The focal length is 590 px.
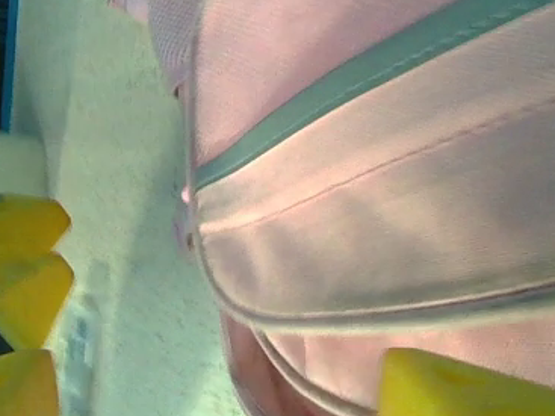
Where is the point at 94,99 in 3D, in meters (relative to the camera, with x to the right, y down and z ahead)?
(-0.166, -0.098, 0.516)

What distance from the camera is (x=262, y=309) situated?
7.77 inches

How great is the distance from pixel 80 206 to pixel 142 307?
0.14m

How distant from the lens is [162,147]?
0.42 m

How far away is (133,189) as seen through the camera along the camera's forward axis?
1.480 ft

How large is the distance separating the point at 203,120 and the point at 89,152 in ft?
1.04

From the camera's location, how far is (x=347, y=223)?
17.5 cm

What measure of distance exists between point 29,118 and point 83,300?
0.26 m

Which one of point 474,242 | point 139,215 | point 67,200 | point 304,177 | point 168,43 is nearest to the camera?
point 474,242

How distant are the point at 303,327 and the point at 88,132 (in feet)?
1.30

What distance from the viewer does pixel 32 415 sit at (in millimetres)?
82

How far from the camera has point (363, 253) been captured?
0.17 m

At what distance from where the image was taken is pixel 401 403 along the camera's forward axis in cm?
8.9

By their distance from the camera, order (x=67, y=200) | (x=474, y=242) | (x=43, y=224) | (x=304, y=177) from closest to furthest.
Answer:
(x=474, y=242), (x=304, y=177), (x=43, y=224), (x=67, y=200)

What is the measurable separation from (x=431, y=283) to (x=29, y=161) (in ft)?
1.75

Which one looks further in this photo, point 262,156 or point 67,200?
point 67,200

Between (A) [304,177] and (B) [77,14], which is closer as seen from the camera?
(A) [304,177]

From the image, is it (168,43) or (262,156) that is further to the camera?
(168,43)

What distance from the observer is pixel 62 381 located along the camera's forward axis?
19.47 inches

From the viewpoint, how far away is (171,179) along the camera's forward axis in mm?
411

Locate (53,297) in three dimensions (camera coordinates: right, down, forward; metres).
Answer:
(-0.086, 0.034, 0.221)

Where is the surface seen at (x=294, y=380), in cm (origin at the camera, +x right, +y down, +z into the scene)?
(0.5, 5.9, 21.1)

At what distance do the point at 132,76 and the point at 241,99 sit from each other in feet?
0.90
